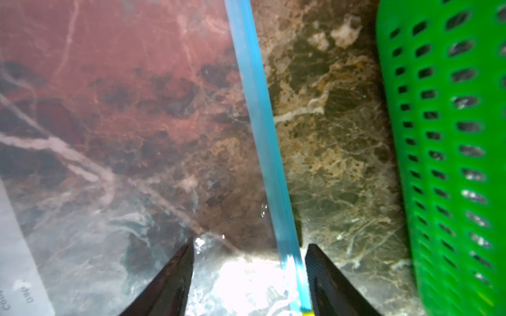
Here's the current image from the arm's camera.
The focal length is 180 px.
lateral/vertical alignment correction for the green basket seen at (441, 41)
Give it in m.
Lining the jaws up with the green basket seen at (441, 41) requires a translation of 0.065 m right and 0.093 m up.
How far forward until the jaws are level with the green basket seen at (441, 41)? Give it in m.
Moving straight along its axis, the tool tip reaches the level of the green basket seen at (441, 41) after 0.007 m.
